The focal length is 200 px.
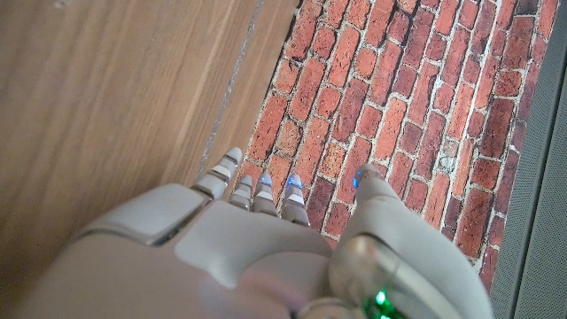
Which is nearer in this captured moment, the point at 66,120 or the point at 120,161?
the point at 66,120

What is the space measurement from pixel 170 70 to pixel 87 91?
6.7cm

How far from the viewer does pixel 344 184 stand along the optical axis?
1.852 feet

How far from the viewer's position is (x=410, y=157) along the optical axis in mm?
589

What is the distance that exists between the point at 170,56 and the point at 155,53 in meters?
0.017

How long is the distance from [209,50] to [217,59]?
0.024m

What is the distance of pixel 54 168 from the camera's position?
103 millimetres

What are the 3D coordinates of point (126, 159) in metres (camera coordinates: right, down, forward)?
(-0.120, -0.005, 0.147)

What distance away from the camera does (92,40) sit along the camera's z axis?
10.0cm

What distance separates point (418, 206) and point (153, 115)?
0.671 meters

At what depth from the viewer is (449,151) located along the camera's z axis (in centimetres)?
60.7

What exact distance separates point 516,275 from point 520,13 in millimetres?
1175

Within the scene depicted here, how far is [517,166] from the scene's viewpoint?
23.74 inches

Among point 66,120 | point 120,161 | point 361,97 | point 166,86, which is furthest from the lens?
point 361,97

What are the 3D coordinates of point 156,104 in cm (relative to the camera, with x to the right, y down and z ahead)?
(-10.5, -4.7, 15.9)

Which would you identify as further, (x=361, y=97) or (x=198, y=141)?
(x=361, y=97)

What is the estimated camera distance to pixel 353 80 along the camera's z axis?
58.8cm

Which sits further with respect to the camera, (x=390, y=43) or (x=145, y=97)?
(x=390, y=43)

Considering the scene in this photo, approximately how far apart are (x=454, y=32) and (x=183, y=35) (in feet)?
2.756

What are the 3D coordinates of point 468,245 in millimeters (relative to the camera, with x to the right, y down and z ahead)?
(546, 218, 592)

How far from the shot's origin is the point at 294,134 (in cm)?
56.2

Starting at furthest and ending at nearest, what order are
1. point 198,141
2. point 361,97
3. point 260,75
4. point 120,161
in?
point 361,97, point 260,75, point 198,141, point 120,161

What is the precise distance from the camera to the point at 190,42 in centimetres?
17.5
